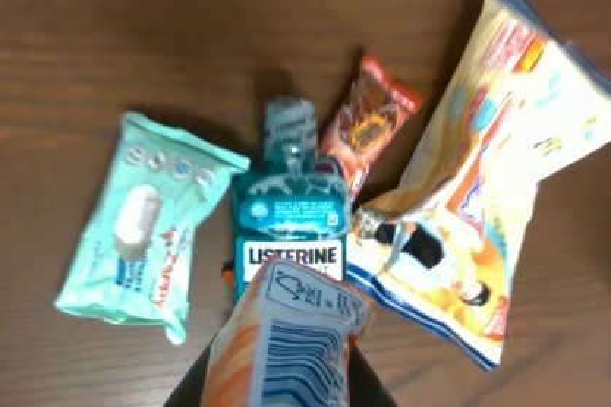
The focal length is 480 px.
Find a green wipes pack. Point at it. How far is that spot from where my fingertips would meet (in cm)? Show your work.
Where the fingertips would meet: at (266, 359), depth ≈ 9.5 cm
Green wipes pack: at (172, 170), depth ≈ 27.2 cm
Ahead = object depth - fingertip depth = 27.2 - 9.5 = 17.7 cm
Right of the fingertips ≈ -5.6 cm
Down from the fingertips ≈ -4.6 cm
Total distance = √(ahead² + right² + down²) = √(17.7² + (-5.6)² + (-4.6)²) = 19.1 cm
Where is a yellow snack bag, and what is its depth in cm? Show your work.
Pixel: (534, 110)
Edges: (403, 315), (576, 51)
Apparent size = √((576 - 403)² + (315 - 51)²) = 316 px
Real size ≈ 19.6 cm
Depth = focal length · real size / apparent size = 480 · 19.6 / 316 = 29.8 cm
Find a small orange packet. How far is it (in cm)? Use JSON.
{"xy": [380, 104], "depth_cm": 30.7}
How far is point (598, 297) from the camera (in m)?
0.359
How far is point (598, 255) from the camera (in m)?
0.361
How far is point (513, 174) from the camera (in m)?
0.316
